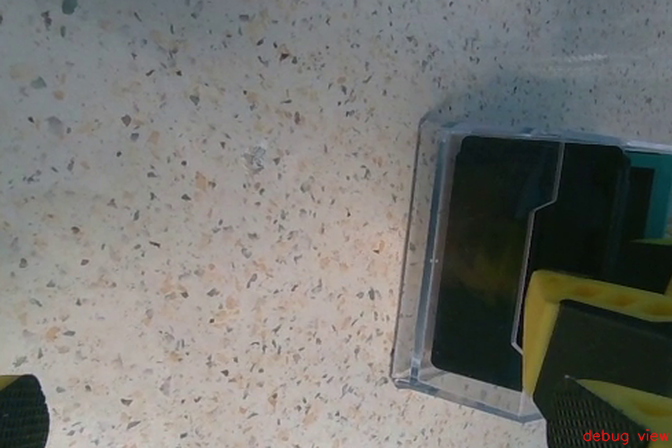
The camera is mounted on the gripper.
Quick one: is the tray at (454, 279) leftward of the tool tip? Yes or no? no
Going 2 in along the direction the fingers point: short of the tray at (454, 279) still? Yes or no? yes
